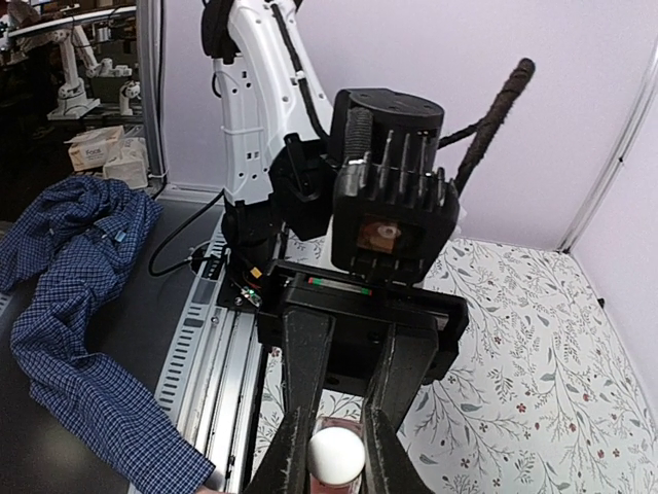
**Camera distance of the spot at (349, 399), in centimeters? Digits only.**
42.8

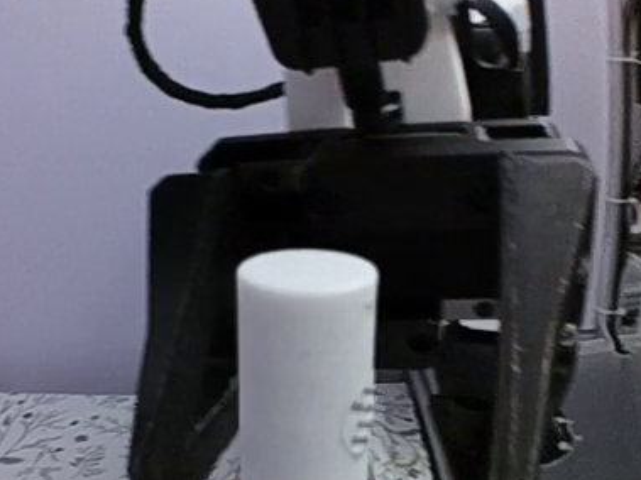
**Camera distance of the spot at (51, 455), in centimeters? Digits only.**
57.4

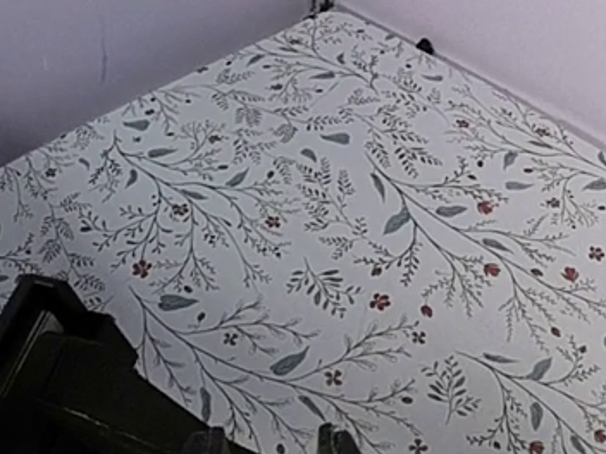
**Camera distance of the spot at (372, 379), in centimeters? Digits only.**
43.3

